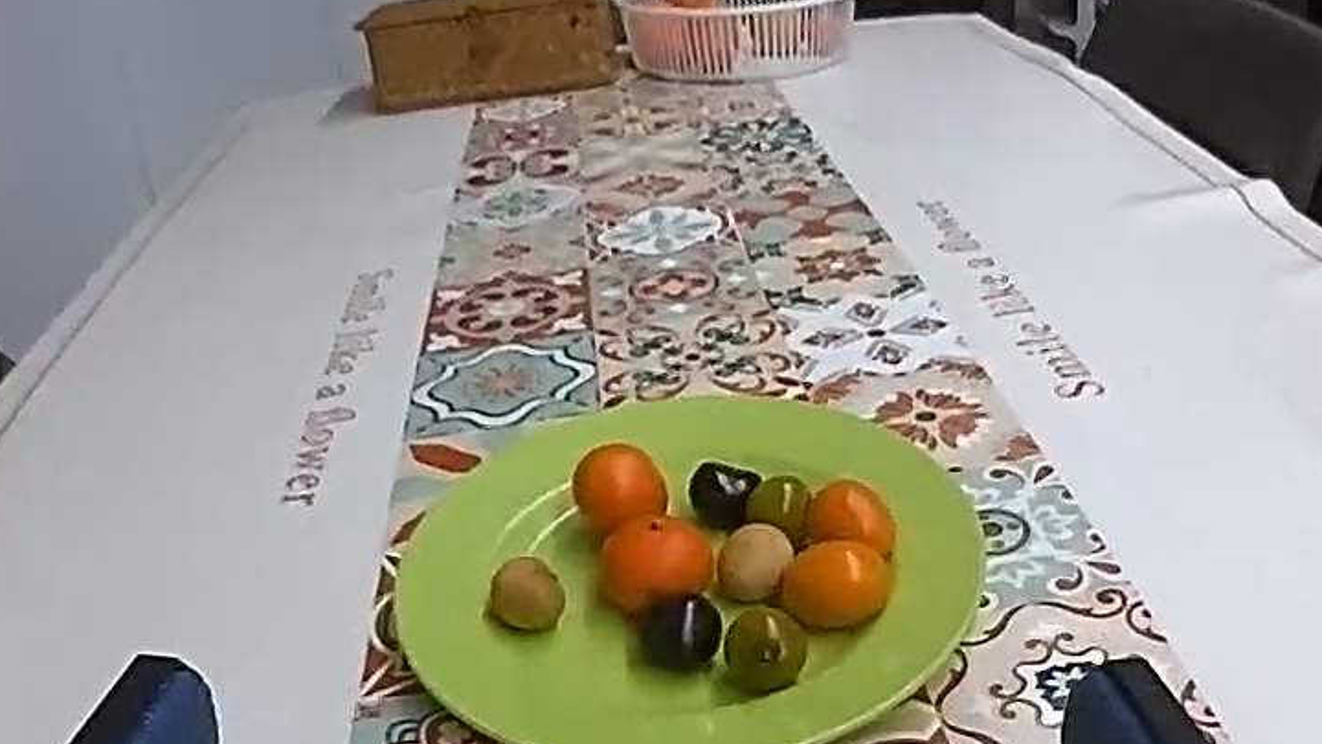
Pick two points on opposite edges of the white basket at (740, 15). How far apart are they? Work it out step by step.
Physical size ≈ 24.0 cm
Opposite edges: (620, 28), (853, 19)
Size in pixels = √((853 − 620)² + (28 − 19)²) = 233 px
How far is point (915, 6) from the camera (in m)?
2.539
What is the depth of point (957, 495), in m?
0.428
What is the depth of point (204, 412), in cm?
60.3
